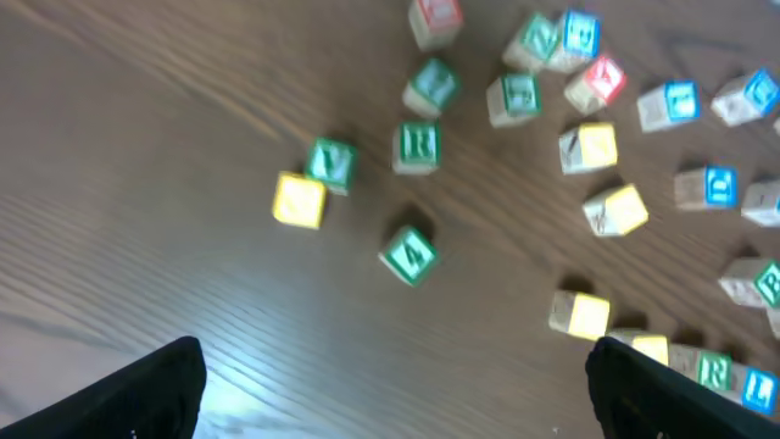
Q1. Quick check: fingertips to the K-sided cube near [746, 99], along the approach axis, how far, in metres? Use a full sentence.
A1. Moving straight along its axis, the tool tip reaches the level of the K-sided cube near [746, 99] after 0.281 m.

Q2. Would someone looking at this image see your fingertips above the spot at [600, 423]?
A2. Yes.

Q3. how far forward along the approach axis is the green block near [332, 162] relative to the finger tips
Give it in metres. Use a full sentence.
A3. The fingertips would draw even with the green block near [332, 162] after a forward move of 0.193 m.

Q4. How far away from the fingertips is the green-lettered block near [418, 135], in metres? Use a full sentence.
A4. Distance from the claw tips to the green-lettered block near [418, 135] is estimated at 0.213 m.

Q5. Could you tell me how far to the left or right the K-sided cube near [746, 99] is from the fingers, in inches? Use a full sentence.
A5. The lateral offset of the K-sided cube near [746, 99] from the gripper fingertips is 12.0 in right.

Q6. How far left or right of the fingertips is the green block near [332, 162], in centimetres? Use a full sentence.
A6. The side offset from the fingertips to the green block near [332, 162] works out to 4.2 cm left.

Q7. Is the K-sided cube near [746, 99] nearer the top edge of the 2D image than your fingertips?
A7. Yes.

